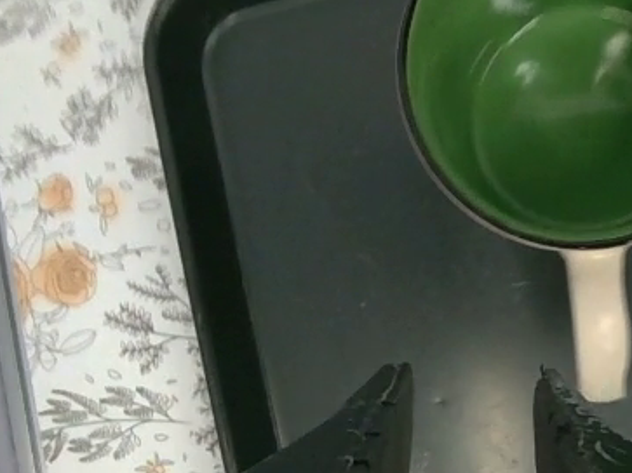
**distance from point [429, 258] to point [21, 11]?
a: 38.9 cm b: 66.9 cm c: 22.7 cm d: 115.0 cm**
c

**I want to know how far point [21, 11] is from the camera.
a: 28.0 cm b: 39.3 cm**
b

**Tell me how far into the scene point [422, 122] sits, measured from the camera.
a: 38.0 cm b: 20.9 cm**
b

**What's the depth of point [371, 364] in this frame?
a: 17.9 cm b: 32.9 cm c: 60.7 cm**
b

